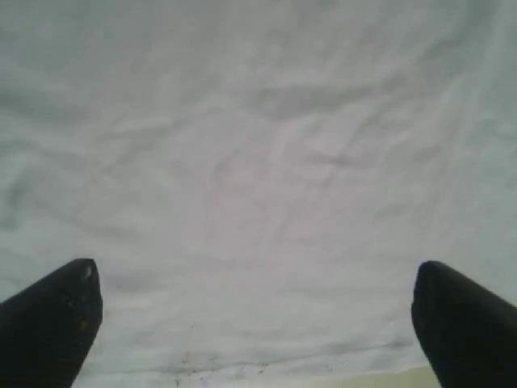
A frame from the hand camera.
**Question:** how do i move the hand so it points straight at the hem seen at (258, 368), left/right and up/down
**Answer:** Right 0.3 cm and down 11.9 cm

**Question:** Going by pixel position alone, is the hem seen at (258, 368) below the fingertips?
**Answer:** Yes

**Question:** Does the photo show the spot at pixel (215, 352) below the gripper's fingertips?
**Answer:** Yes

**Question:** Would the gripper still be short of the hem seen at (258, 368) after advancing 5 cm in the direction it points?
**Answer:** Yes

